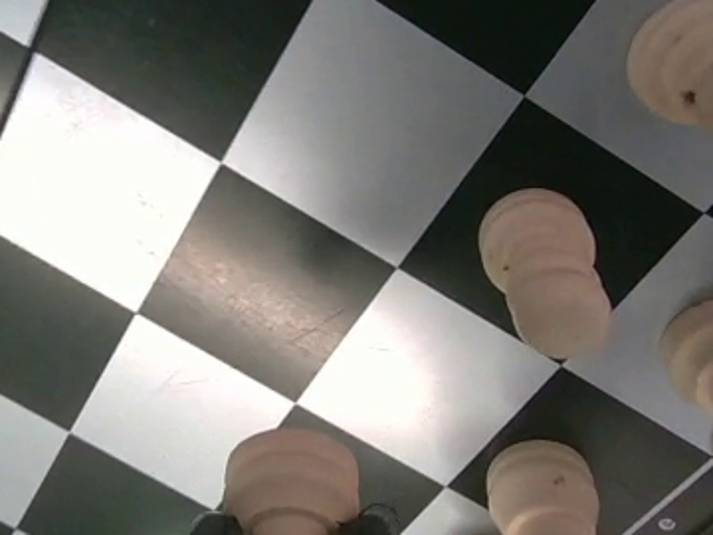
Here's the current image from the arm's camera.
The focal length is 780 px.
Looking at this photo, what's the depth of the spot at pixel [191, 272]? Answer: The spot at pixel [191, 272] sits about 12.5 centimeters away.
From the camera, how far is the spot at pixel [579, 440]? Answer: I'd estimate 13.5 centimeters.
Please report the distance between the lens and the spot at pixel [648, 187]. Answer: 11.5 centimeters, roughly.
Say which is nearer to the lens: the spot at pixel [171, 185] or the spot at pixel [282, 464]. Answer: The spot at pixel [282, 464] is closest.
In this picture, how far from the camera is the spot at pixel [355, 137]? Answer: Close to 11.4 centimeters.
